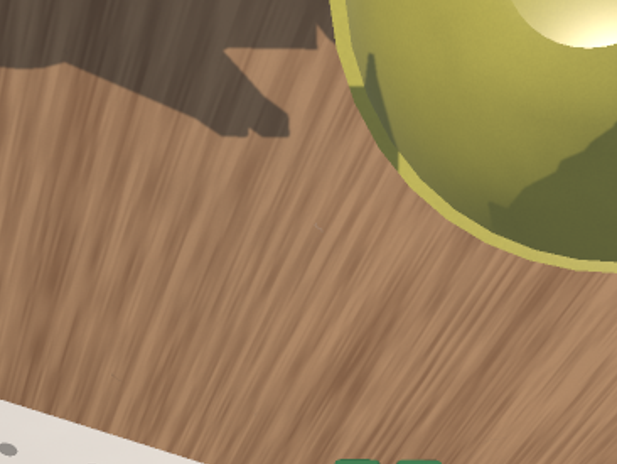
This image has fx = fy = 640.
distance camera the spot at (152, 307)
0.233 m
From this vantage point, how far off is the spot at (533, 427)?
0.242 m
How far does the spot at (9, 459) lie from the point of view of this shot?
0.284 m
